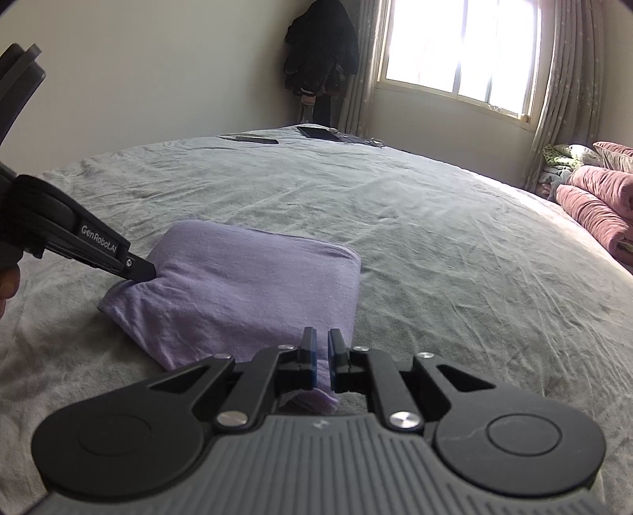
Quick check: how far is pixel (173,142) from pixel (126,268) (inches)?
The estimated distance from pixel (126,268) to pixel (173,142) is 32.8 in.
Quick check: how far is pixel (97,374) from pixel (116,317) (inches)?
The estimated distance from pixel (116,317) to pixel (97,374) is 1.8 in.
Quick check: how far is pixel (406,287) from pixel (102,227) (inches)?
The estimated distance from pixel (102,227) to pixel (406,287) is 10.2 in.
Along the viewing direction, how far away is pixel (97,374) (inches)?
Looking through the camera, pixel (97,374) is about 5.4 in away.
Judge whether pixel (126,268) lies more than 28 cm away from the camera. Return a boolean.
False
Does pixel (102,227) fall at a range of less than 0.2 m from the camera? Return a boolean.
True
